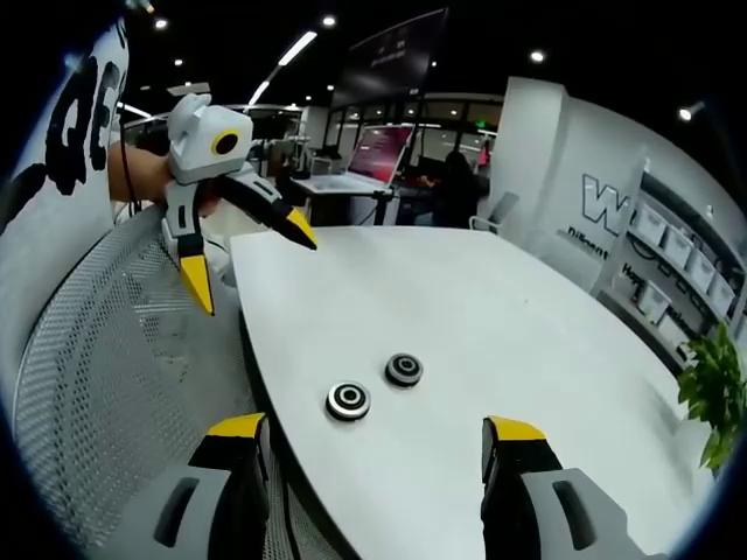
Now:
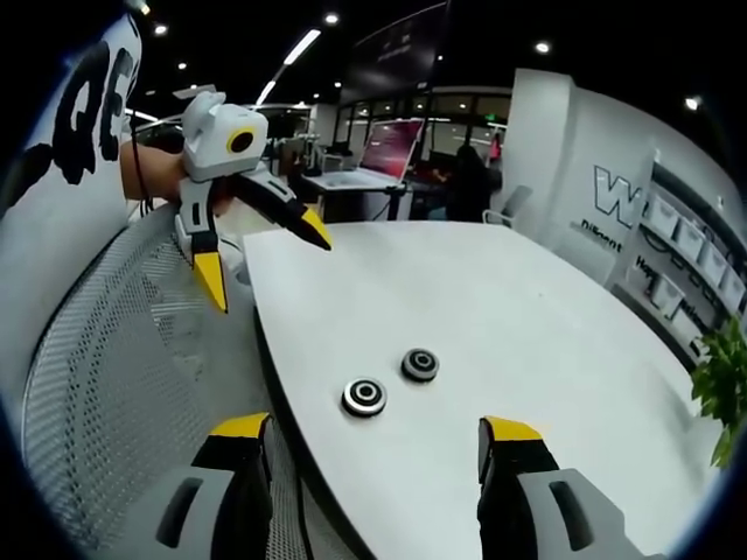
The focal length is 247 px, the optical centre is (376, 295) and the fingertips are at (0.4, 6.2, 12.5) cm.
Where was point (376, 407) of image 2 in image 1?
[360, 410]
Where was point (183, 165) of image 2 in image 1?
[169, 167]
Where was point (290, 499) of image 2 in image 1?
[276, 501]
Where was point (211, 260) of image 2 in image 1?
[197, 263]
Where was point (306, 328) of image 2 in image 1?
[291, 330]
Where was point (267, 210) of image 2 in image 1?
[254, 211]
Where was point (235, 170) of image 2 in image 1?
[220, 172]
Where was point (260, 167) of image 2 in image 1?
[246, 168]
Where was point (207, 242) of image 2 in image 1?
[193, 244]
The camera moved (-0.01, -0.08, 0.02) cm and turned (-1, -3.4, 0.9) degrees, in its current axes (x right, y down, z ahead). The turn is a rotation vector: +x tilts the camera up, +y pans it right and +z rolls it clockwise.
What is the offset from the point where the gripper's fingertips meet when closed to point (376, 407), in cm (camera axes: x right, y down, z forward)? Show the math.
In image 1: (360, 410)
Lens distortion: small
Without the rotation = (360, 410) rotated by (1, 3.4, -0.9) degrees = (377, 405)
Parallax in y = 405 - 407 = -2 px, too small to triangulate
Depth by eye: about 21.5 cm
Right of the camera: about 0.0 cm
Down from the camera: about 10.4 cm
From the fingertips = (right, down, depth) - fingertips = (0.0, 10.4, 21.5) - (0.4, 6.2, 12.5) = (-0.4, 4.2, 9.0) cm
Between the fingers? no
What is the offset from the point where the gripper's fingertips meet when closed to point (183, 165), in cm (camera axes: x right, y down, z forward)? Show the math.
In image 1: (169, 167)
Lens distortion: too large to triangulate
Depth by eye: about 15.2 cm
Right of the camera: about -17.9 cm
Down from the camera: about -12.2 cm
From the fingertips = (right, down, depth) - fingertips = (-17.9, -12.2, 15.2) - (0.4, 6.2, 12.5) = (-18.3, -18.4, 2.7) cm
Between the fingers? no
